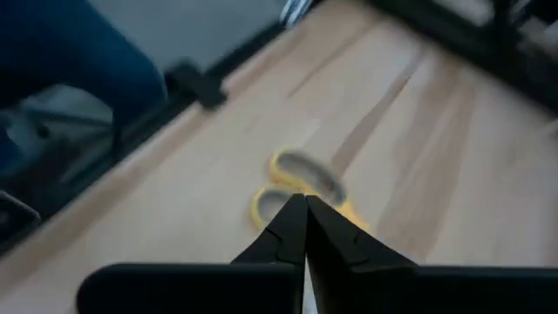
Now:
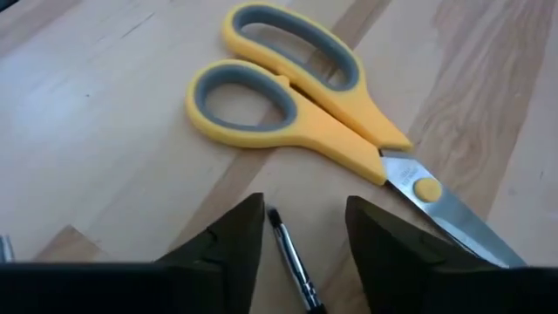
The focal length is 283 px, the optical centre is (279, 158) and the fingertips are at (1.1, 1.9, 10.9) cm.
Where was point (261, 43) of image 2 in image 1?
[291, 173]
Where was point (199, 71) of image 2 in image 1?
[257, 192]
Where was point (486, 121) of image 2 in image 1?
[421, 222]
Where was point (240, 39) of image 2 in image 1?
[279, 171]
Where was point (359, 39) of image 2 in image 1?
[345, 169]
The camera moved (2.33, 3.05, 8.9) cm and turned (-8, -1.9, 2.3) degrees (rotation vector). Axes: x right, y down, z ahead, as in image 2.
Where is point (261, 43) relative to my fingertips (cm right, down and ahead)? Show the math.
Match in image 1: (291, 173)
Lens distortion: small
Corrected for the turn = (291, 173) rotated by (8, 1.9, -2.3) degrees = (300, 133)
Shift in y = 133 − 43 = 90 px
Pixels from centre = 133 − 158 = -25 px
Depth = (focal length × move down − pixels from centre × move ahead) / shift = (283 × 3.05 − (-25) × 8.9) / 90 = (863.15 − (-222.5)) / 90 = 1085.65 / 90 = 12.1 cm
Right of the camera = (x − centre x) × depth / focal length = (261 − 279) × 12.1 / 283 = -0.8 cm
Down from the camera = (y − centre y) × depth / focal length = (43 − 158) × 12.1 / 283 = -4.9 cm
From the fingertips = (right, down, depth) − fingertips = (-0.8, -4.9, 12.1) − (1.1, 1.9, 10.9) = (-1.9, -6.8, 1.2) cm
Would closing now pinch that exact spot? no
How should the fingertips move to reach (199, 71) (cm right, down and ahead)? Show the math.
Match in image 1: (257, 192)
Lens distortion: small
Corrected for the turn = (257, 192) rotated by (8, 1.9, -2.3) degrees = (267, 153)
Shift in y = 153 − 71 = 82 px
Pixels from centre = 153 − 158 = -5 px
Depth = (focal length × move down − pixels from centre × move ahead) / shift = (283 × 3.05 − (-5) × 8.9) / 82 = (863.15 − (-44.5)) / 82 = 907.65 / 82 = 11.1 cm
Right of the camera = (x − centre x) × depth / focal length = (199 − 279) × 11.1 / 283 = -3.1 cm
Down from the camera = (y − centre y) × depth / focal length = (71 − 158) × 11.1 / 283 = -3.4 cm
From the fingertips = (right, down, depth) − fingertips = (-3.1, -3.4, 11.1) − (1.1, 1.9, 10.9) = (-4.2, -5.3, 0.2) cm
Would closing now pinch that exact spot? no
